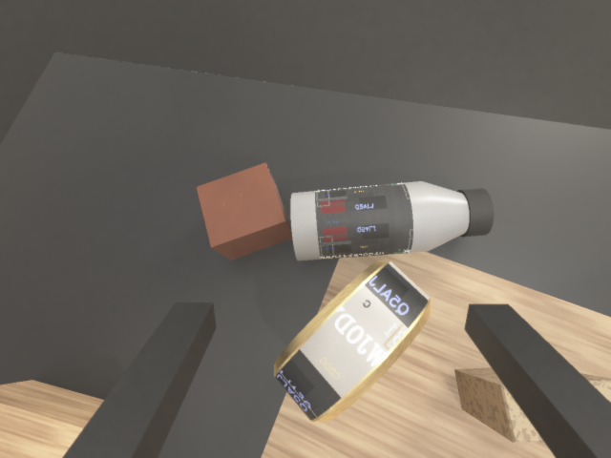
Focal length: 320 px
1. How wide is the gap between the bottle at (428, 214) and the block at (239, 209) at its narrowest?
0.4 centimeters
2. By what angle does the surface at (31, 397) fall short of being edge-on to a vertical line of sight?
0 degrees
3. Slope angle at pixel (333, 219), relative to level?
12 degrees
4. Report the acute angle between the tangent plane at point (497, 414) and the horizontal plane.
90 degrees
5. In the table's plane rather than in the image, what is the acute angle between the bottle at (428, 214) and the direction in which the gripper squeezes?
3 degrees
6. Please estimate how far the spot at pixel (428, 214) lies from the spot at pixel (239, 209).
11.4 centimeters
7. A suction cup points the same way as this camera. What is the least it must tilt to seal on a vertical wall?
71 degrees
